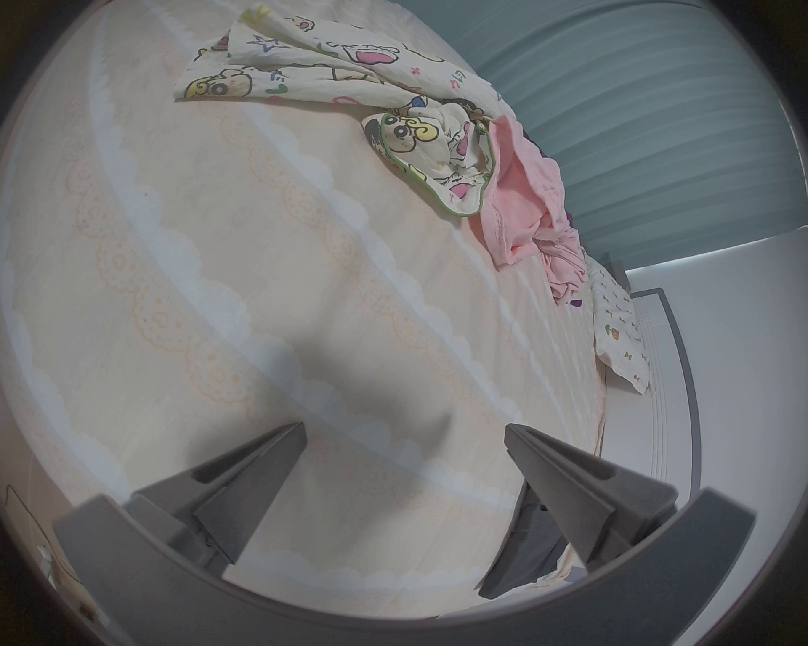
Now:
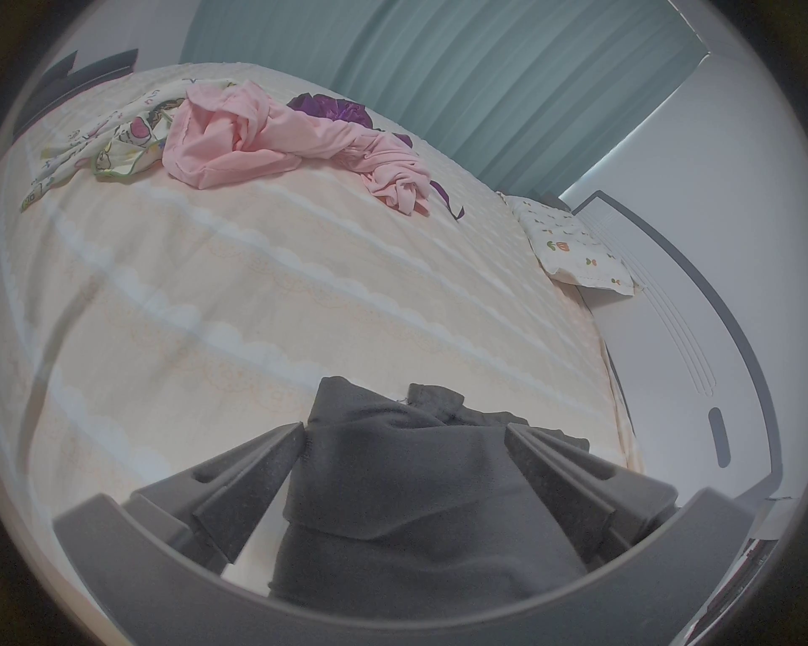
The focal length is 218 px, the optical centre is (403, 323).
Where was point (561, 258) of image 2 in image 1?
[609, 344]
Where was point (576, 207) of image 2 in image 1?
[635, 292]
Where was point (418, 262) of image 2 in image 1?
[560, 357]
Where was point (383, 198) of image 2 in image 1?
[553, 290]
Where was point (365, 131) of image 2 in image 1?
[566, 225]
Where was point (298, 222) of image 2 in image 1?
[535, 324]
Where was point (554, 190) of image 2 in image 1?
[623, 262]
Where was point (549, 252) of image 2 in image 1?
[604, 335]
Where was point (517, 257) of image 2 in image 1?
[585, 337]
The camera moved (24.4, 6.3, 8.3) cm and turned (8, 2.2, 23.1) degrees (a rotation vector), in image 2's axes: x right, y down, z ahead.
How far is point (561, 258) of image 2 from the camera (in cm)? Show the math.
Match in image 1: (609, 344)
Lens distortion: too large to triangulate
Depth by eye: about 57.9 cm
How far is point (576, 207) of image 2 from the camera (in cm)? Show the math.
Match in image 1: (635, 292)
Lens distortion: too large to triangulate
Depth by eye: about 96.9 cm
